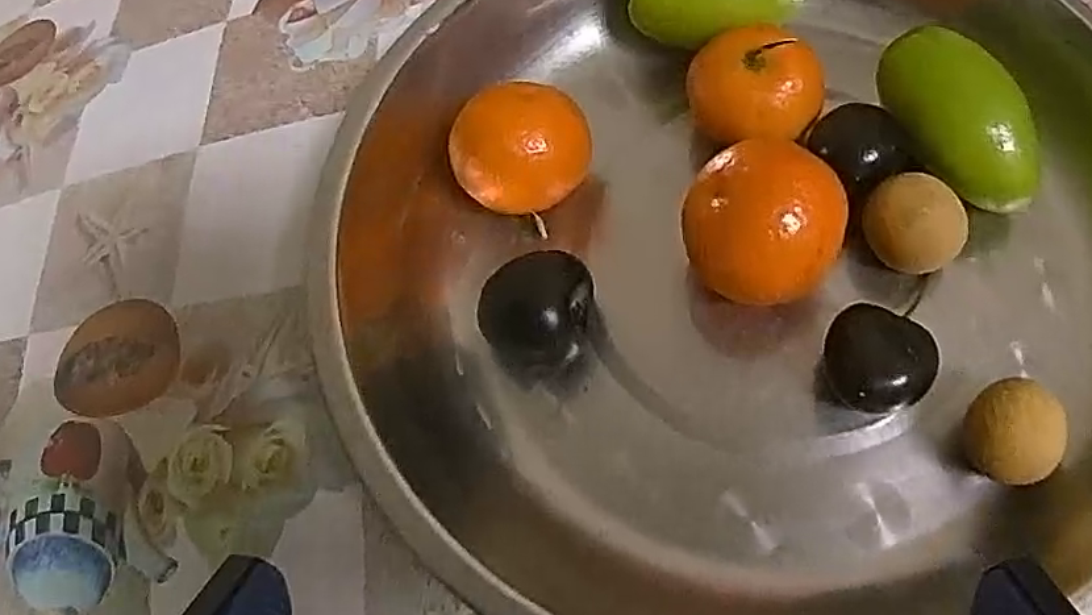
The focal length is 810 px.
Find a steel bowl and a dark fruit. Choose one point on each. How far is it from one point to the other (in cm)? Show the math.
Steel bowl: pixel (691, 530), depth: about 18.2 cm
Dark fruit: pixel (880, 357), depth: about 17.2 cm
Gap across the image: about 5.7 cm
Depth gap = 18.2 - 17.2 = 1.0 cm
Distance = sqrt(gap across the image^2 + depth gap^2) = sqrt(5.7^2 + 1.0^2) = 5.8 cm
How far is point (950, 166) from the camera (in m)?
0.19
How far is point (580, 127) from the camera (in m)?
0.20
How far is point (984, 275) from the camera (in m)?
0.20
